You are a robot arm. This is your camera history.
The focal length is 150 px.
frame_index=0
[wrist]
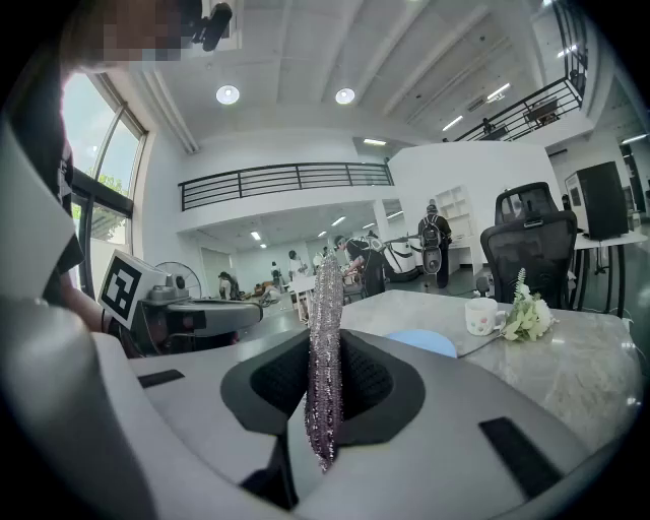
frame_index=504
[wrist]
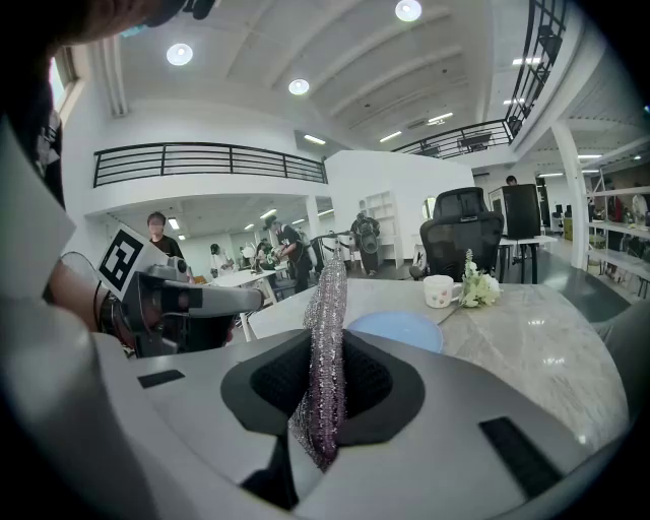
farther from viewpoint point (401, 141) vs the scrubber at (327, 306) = Point (401, 141)
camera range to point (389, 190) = 348 centimetres
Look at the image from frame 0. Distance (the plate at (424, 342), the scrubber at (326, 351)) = 49 centimetres
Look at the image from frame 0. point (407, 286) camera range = 301 centimetres
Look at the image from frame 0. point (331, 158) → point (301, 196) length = 149 centimetres
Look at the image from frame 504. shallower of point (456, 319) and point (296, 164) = Point (456, 319)
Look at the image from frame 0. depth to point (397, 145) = 438 centimetres
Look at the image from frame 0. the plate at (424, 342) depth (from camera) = 40 centimetres
